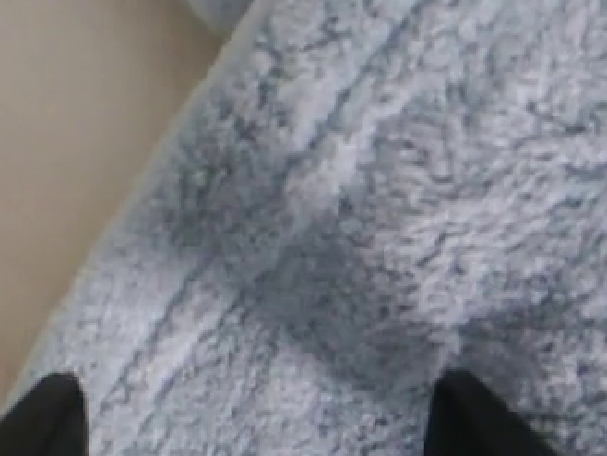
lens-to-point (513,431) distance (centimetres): 10.2
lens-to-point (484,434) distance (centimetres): 10.0
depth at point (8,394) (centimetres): 14.8
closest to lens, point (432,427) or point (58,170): point (432,427)
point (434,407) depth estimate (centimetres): 11.5
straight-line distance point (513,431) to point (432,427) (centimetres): 1.5
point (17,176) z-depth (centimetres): 15.5
